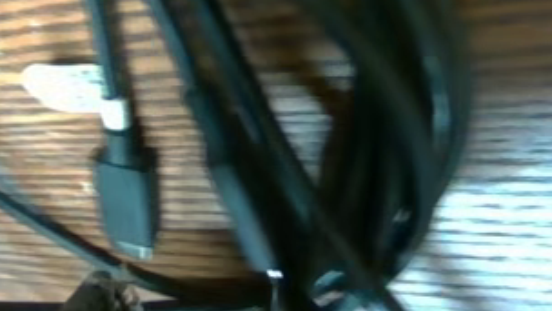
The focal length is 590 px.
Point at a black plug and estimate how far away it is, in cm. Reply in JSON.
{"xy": [126, 159], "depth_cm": 11.4}
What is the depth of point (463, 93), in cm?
8.7
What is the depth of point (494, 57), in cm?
8.6
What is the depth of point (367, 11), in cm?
8.7
